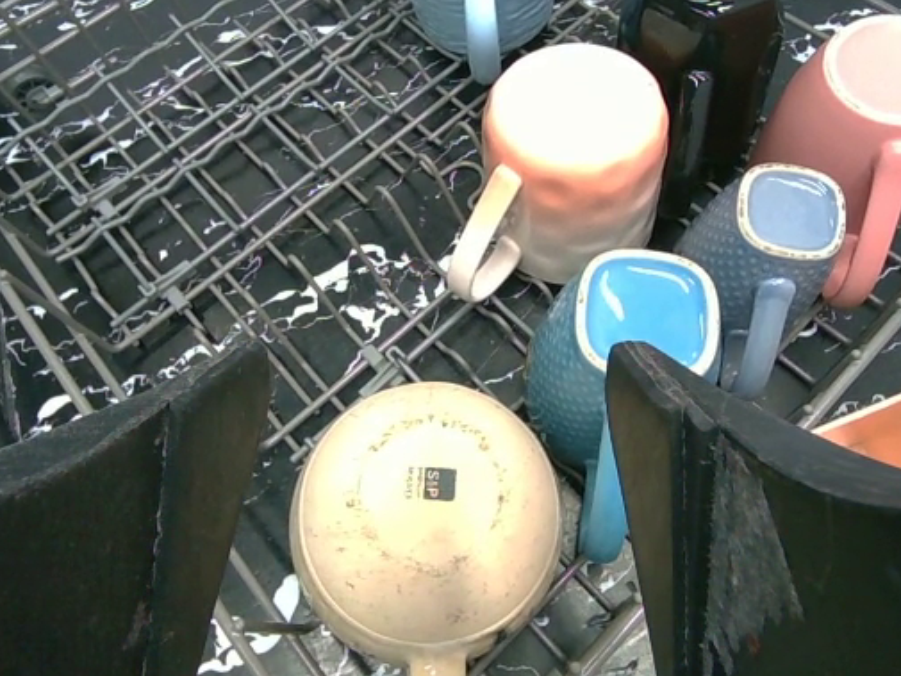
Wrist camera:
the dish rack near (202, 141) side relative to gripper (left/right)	left
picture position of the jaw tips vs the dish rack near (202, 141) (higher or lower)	lower
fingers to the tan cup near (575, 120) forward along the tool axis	16.0 centimeters
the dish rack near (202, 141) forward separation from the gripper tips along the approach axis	27.2 centimeters
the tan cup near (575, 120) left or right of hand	right
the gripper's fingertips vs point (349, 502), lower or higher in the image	higher
